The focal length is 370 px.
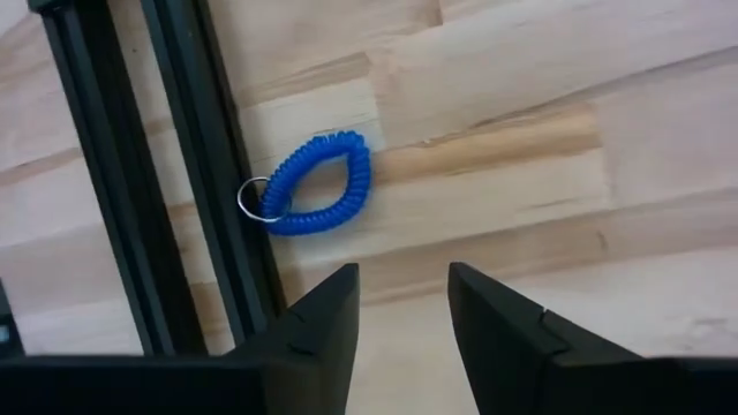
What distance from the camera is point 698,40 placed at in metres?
0.13

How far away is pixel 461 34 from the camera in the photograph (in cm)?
15.1

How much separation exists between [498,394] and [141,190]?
0.602 feet

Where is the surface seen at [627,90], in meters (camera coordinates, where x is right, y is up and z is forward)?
(0.096, 0.045, 0.139)

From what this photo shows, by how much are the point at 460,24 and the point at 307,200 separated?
0.328ft

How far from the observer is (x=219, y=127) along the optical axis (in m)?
0.17

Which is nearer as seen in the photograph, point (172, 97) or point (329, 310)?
point (329, 310)

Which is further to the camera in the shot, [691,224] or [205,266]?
[205,266]

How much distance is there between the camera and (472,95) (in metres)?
0.15

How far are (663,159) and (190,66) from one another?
0.634 ft

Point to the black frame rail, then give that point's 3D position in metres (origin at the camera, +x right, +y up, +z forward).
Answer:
[209, 166], at (-0.072, 0.020, 0.165)

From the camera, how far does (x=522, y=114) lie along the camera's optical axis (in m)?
0.15

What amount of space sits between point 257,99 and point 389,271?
101mm

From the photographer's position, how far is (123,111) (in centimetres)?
18.3

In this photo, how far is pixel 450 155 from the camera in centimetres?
15.8

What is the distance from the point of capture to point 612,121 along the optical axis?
14.2 cm

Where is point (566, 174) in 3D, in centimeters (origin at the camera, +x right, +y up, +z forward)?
(7.8, 1.5, 14.8)

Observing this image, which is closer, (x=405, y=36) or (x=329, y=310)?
(x=329, y=310)
